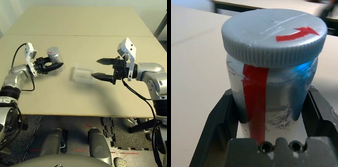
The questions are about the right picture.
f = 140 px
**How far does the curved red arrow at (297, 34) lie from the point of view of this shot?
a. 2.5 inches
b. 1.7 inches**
a

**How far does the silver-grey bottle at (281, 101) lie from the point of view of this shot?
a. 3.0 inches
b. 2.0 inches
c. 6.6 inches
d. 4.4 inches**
a

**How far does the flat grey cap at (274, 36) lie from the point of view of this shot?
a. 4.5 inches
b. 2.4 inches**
b

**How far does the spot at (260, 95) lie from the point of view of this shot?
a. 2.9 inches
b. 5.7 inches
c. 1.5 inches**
a

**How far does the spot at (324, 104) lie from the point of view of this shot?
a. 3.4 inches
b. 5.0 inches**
a

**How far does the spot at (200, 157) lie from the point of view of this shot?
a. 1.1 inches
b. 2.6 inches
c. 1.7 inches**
b

